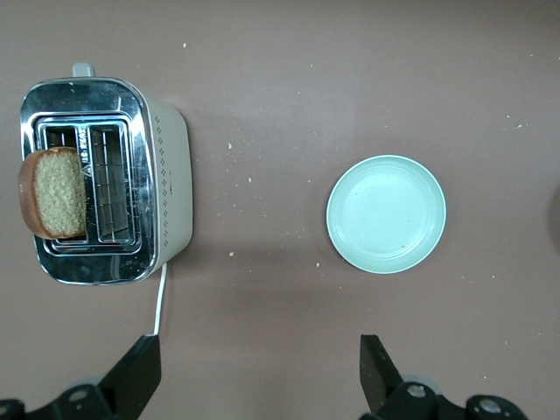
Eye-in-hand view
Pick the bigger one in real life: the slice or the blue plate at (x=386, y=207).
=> the blue plate
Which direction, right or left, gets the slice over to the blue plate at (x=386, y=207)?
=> right
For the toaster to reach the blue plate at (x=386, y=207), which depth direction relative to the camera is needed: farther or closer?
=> farther
